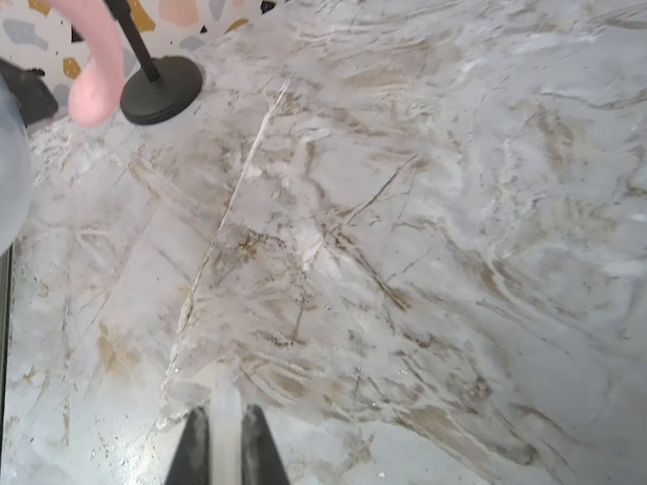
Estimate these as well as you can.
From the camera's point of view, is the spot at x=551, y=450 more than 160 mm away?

Yes

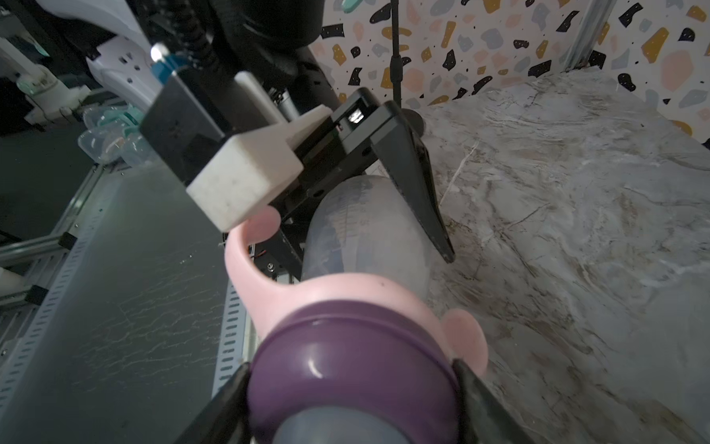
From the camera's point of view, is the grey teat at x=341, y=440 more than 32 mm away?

Yes

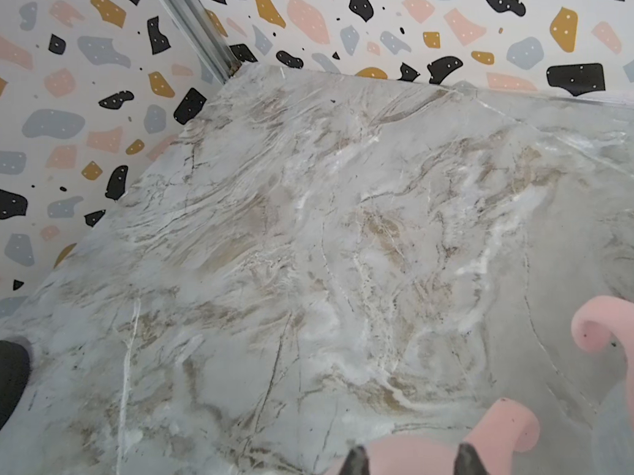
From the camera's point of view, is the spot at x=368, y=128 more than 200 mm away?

Yes

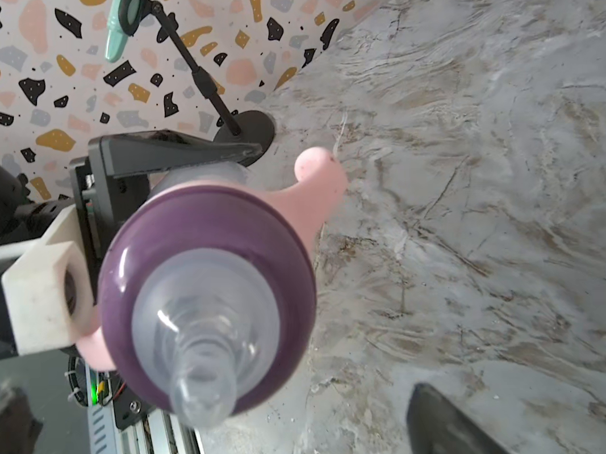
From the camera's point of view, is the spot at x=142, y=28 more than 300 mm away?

Yes

